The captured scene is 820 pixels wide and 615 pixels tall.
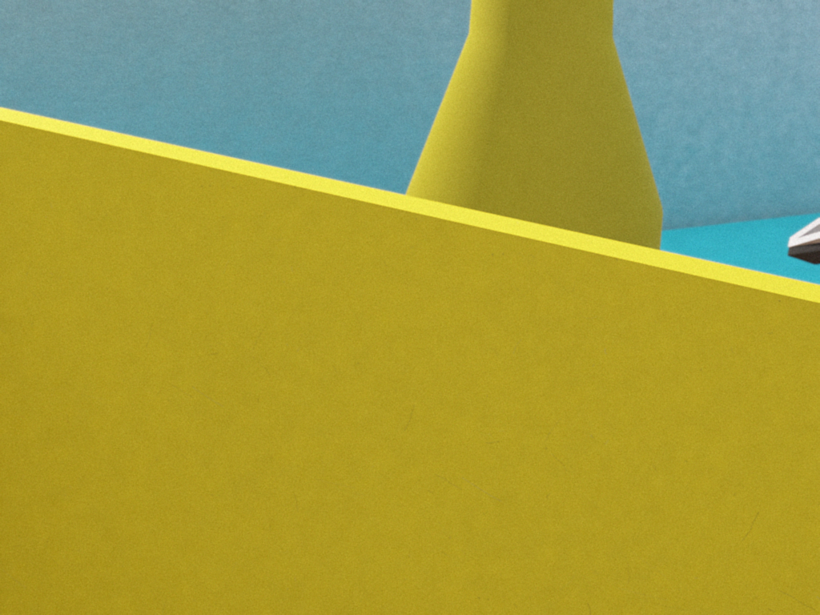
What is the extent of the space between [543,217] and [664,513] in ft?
0.378

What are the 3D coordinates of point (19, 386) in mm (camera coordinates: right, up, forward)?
(-77, -16, 293)

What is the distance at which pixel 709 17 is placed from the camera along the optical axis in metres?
2.876

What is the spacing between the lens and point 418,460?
23.5cm

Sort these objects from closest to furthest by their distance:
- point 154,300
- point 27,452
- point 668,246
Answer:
point 154,300, point 27,452, point 668,246

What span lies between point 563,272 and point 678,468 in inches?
1.26

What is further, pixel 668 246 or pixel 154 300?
pixel 668 246

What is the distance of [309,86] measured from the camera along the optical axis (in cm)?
260.6

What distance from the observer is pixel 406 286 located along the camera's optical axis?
0.227 meters

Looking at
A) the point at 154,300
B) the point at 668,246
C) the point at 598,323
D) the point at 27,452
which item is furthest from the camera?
the point at 668,246

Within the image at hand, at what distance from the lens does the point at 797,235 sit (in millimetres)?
394

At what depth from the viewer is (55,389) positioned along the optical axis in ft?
0.938

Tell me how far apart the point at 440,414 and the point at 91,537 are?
96 millimetres

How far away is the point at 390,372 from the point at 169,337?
0.049 m

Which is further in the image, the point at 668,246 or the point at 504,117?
the point at 668,246

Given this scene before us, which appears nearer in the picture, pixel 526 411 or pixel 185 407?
pixel 526 411

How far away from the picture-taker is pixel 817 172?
3103mm

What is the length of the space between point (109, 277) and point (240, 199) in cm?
3.8

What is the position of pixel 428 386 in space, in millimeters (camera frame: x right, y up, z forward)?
(3, -12, 230)

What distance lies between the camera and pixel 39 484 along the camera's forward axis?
0.976 feet

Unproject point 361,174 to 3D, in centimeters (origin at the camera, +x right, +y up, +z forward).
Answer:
(-8.9, 24.3, 270.1)

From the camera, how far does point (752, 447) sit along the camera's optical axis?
0.199 meters

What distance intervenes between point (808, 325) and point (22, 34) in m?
2.343
